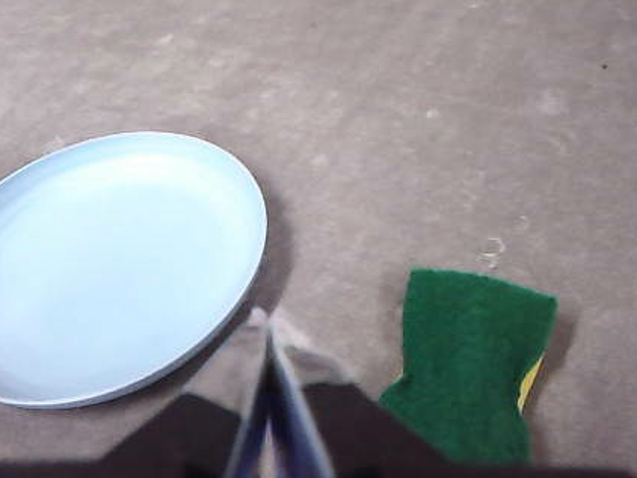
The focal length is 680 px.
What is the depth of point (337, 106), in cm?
49.1
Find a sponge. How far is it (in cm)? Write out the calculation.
Location: (474, 329)
Endpoints: (404, 356), (532, 379)
Size in pixels = sqrt((532 - 404)^2 + (379 - 356)^2) = 130 px
Physical size ≈ 5.5 cm
Depth = focal length * physical size / size in pixels = 680 * 5.5 / 130 = 28.8 cm
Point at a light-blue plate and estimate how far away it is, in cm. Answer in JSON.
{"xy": [101, 263], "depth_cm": 41.2}
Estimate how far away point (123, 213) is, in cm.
43.9
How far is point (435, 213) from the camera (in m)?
0.403
